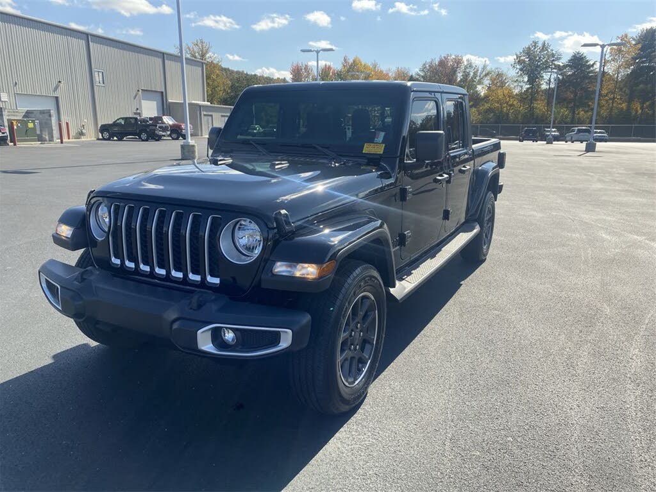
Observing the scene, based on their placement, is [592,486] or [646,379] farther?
[646,379]

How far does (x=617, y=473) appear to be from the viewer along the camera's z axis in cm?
263

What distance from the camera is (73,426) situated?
292cm

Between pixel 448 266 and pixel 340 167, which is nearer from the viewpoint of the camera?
pixel 340 167

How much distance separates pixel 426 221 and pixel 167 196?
2.36 metres

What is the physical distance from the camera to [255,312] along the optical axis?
8.37ft

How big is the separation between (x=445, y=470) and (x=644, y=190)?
13747 millimetres

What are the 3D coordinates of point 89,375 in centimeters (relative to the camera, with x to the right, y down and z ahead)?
(-163, 89, 349)

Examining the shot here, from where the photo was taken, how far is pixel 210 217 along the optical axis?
273cm

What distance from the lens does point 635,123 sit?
65.5 meters

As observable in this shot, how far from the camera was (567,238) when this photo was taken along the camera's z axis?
25.7 ft

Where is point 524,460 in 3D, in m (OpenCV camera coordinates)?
(1.05, 1.14, 2.72)

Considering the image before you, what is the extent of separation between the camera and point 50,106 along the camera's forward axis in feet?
117

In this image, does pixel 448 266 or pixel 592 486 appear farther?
pixel 448 266

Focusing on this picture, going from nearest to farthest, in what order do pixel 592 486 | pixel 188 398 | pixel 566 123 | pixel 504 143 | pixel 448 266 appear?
pixel 592 486, pixel 188 398, pixel 448 266, pixel 504 143, pixel 566 123

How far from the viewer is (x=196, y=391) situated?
10.9 ft

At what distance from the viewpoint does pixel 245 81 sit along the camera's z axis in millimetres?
74304

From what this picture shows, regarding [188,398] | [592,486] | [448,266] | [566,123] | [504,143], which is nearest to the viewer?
[592,486]

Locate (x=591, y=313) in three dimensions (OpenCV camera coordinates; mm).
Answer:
(2499, 644, 4834)

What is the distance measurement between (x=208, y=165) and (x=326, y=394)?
1917mm

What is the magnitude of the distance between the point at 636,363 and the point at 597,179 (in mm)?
13962

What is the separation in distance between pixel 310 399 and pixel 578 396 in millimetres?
1835

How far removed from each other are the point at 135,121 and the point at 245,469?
35938 mm
